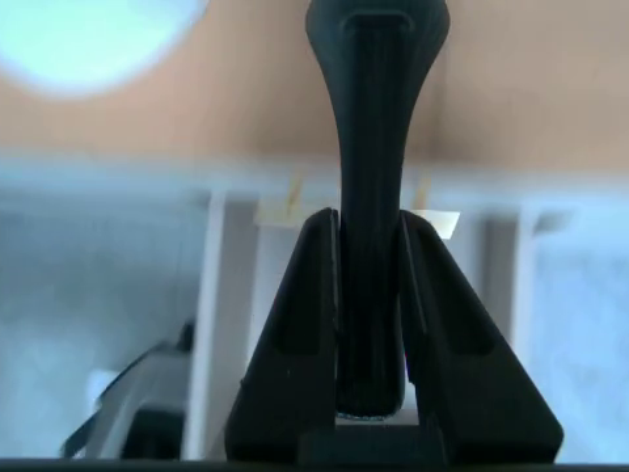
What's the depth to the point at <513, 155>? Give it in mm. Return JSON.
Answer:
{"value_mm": 174}
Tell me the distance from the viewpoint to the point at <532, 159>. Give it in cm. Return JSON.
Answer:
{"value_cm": 17.2}
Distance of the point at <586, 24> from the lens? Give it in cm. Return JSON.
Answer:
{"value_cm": 17.3}
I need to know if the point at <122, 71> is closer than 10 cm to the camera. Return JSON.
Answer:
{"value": false}
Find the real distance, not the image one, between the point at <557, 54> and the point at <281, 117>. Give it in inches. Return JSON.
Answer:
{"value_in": 4.8}
